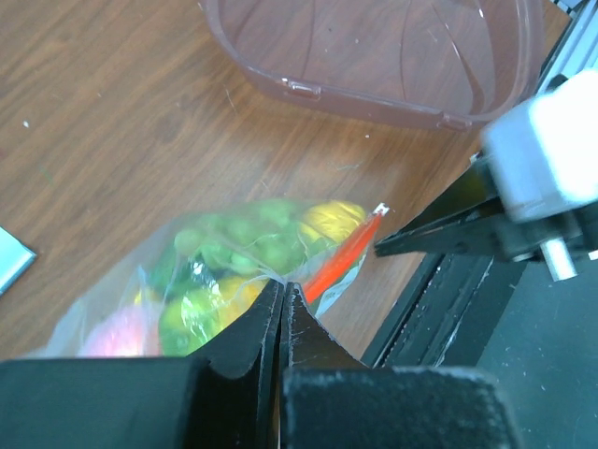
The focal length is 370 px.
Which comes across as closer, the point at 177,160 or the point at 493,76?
the point at 177,160

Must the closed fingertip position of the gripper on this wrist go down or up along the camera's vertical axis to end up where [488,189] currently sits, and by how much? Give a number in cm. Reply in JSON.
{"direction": "up", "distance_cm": 4.4}

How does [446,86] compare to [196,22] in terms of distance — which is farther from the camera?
[446,86]

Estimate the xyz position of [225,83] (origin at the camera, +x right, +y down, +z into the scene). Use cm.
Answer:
(-10.6, -19.2, 48.4)

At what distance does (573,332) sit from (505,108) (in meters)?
0.330

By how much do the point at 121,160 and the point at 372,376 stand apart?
1.564 ft

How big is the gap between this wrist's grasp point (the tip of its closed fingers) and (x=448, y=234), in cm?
12.1

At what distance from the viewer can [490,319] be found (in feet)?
1.609

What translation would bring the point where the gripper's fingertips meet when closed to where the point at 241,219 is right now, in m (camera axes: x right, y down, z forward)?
(-0.067, -0.034, 0.283)

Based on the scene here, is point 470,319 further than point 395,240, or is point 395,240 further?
point 470,319

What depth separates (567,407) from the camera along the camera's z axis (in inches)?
19.19

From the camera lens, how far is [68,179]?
1.394 feet

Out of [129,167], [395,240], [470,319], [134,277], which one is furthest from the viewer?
[470,319]

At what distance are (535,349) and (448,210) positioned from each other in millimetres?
399

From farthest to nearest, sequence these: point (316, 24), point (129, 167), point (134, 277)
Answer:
point (316, 24)
point (129, 167)
point (134, 277)

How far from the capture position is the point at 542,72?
0.596 meters

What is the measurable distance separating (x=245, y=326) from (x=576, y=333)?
592mm

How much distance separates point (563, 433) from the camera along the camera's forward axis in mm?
479

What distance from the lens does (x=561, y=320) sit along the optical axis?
20.10 inches

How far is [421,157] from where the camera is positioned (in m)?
0.521

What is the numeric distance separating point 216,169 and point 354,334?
0.271 metres

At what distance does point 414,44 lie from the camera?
55.3 centimetres

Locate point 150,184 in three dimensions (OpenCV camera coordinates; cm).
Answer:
(-18.8, -5.2, 44.2)

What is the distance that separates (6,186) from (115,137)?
0.426 ft

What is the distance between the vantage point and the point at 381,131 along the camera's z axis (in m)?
0.516

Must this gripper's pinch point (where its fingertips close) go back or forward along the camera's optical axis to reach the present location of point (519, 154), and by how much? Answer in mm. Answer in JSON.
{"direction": "back", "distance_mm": 19}

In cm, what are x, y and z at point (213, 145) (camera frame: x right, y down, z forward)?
(-11.7, -10.5, 46.6)
